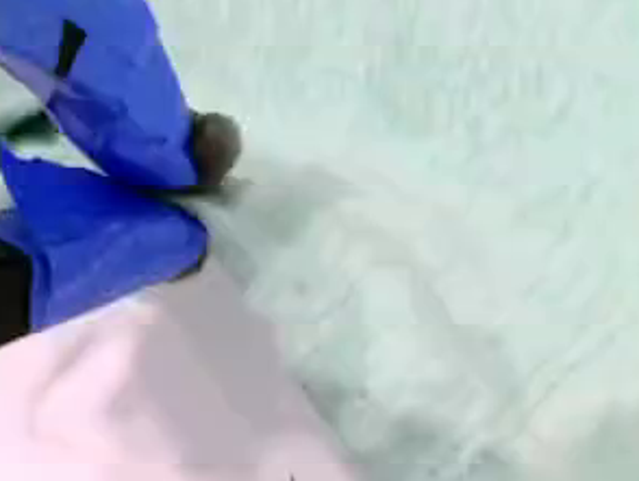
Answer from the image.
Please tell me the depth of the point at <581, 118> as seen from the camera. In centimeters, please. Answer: Approx. 13 centimeters
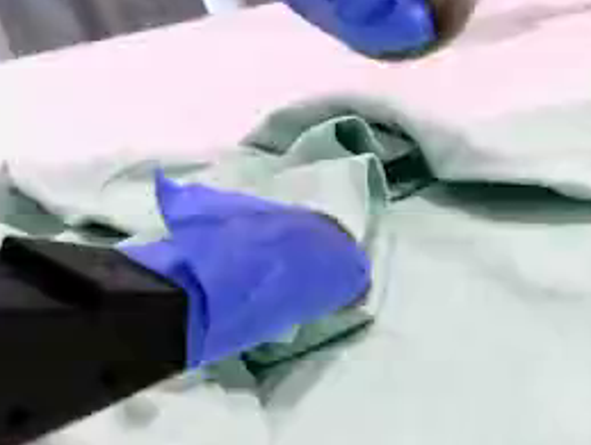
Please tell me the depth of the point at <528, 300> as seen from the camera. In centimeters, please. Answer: Approx. 20 centimeters
